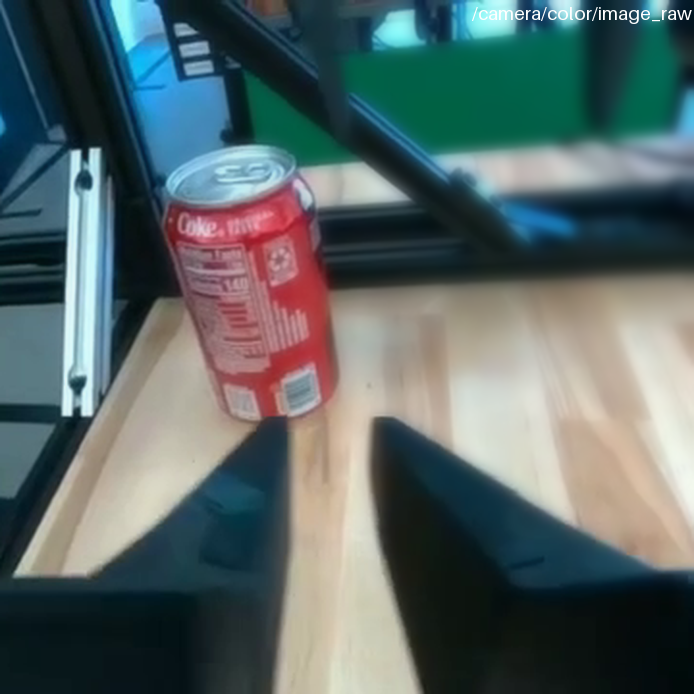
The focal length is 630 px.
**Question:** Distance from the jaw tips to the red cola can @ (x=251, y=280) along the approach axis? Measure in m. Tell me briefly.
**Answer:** About 0.150 m.

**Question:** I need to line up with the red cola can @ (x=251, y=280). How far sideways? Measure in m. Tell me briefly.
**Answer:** 0.024 m left, more or less.

